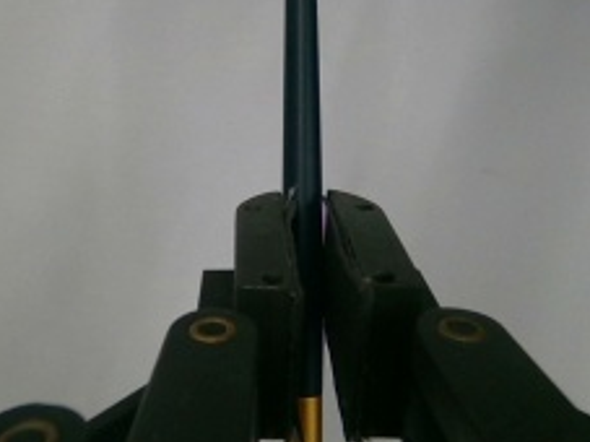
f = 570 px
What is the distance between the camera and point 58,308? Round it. 7 in
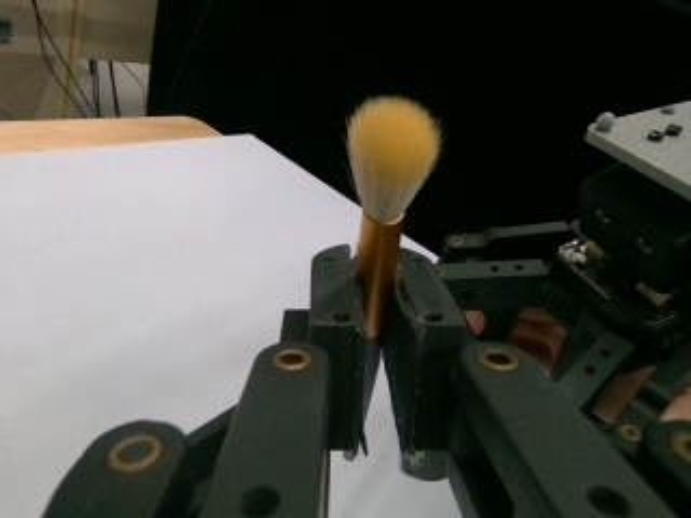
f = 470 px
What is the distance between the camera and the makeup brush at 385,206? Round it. 3 in
